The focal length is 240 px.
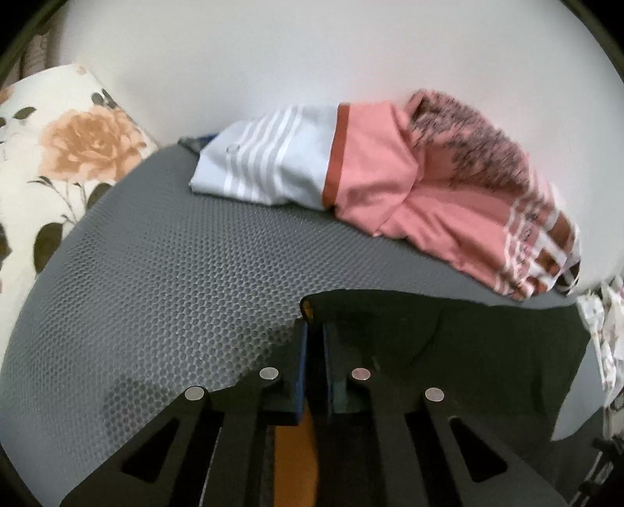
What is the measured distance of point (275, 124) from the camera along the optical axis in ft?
0.811

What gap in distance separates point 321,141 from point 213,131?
217 mm

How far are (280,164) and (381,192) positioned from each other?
4.32 inches

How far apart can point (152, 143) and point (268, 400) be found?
41.2 centimetres

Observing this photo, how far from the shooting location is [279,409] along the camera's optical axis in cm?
6.4

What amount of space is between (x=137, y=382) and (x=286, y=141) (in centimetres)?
25.5

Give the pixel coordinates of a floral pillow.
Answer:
[59, 156]

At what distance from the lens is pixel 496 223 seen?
251 mm

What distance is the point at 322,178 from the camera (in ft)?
0.725

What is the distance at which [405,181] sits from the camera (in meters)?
0.241

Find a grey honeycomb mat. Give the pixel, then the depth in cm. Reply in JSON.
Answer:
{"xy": [176, 281], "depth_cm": 16.4}

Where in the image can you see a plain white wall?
(312, 51)

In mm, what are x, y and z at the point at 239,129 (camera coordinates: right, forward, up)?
(-92, 256, 168)

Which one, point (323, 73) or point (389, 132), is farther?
point (323, 73)

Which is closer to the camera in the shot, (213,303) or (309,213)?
(213,303)

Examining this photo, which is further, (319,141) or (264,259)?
(319,141)

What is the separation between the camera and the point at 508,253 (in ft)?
0.814

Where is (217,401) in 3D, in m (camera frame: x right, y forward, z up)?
(-0.031, 0.064, -0.045)

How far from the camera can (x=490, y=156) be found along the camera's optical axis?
0.664 ft

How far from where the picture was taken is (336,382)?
0.243 ft
